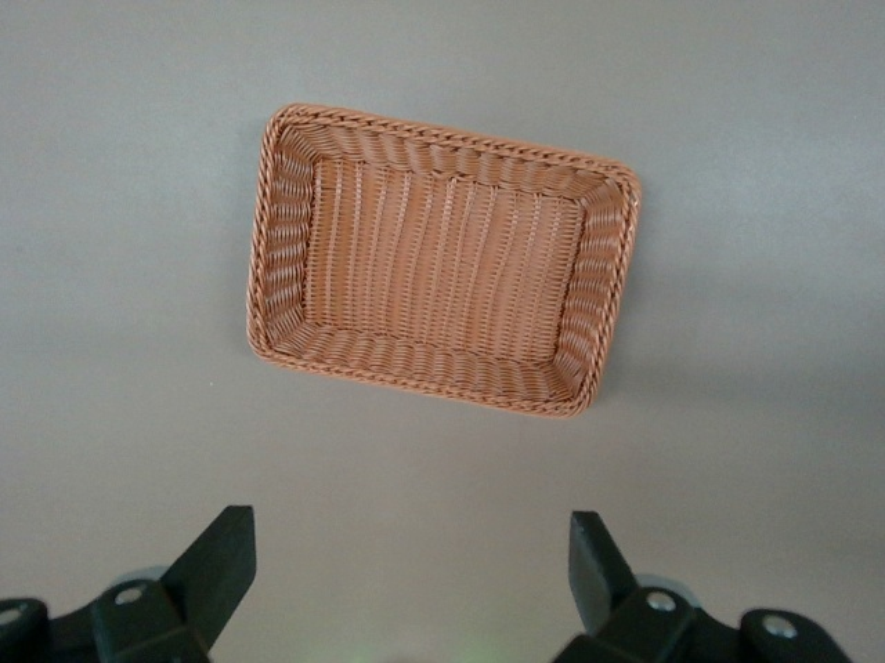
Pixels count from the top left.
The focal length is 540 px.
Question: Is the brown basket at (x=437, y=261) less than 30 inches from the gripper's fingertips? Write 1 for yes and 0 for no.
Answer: 1

